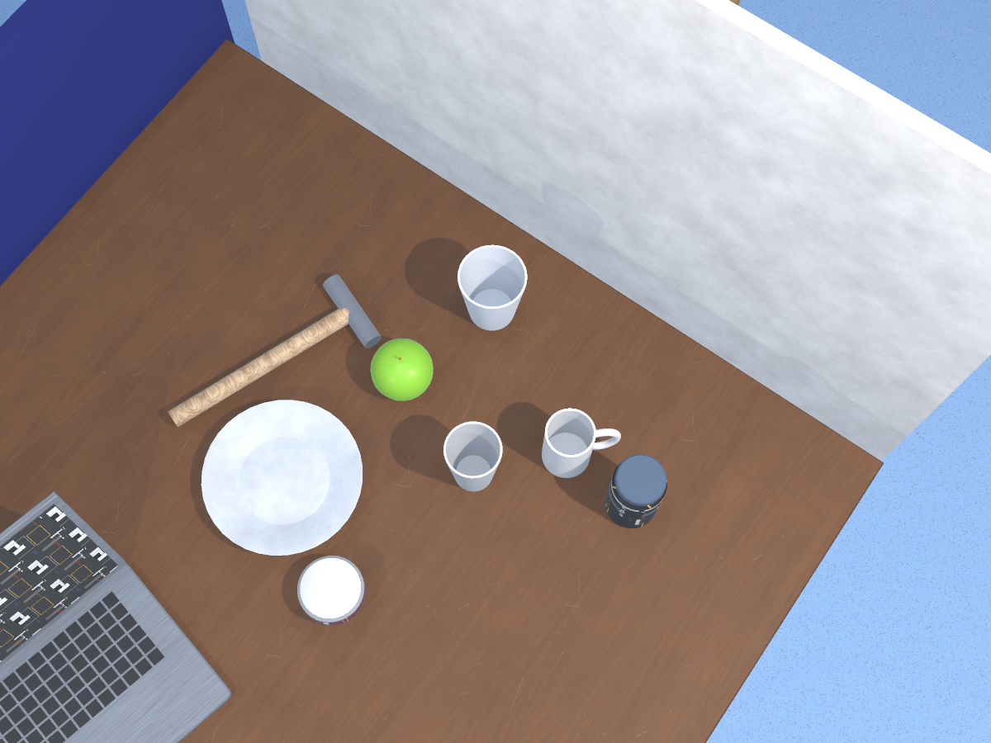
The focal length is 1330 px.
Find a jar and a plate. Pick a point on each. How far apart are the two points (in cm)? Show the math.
Jar: at (636, 491), depth ≈ 163.6 cm
Plate: at (282, 477), depth ≈ 176.5 cm
Offset in the image plane ≈ 45.6 cm
Depth offset = 176.5 − 163.6 = 12.9 cm
Distance = √(offset in the image plane² + depth offset²) = √(45.6² + 12.9²) = 47.4 cm
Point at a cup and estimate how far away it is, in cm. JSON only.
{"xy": [472, 454], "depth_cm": 177.6}
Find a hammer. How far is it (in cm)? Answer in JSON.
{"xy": [286, 351], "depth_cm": 180.4}
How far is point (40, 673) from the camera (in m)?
1.667
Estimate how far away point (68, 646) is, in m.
1.679
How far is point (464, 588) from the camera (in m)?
1.722
